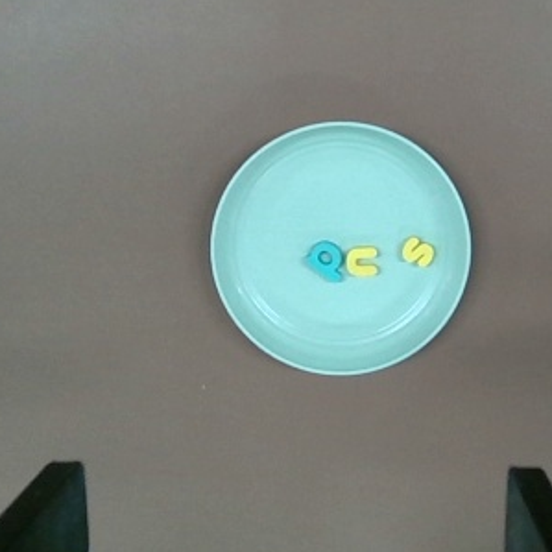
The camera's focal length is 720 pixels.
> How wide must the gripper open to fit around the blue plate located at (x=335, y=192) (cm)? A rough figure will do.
Maybe 20cm.
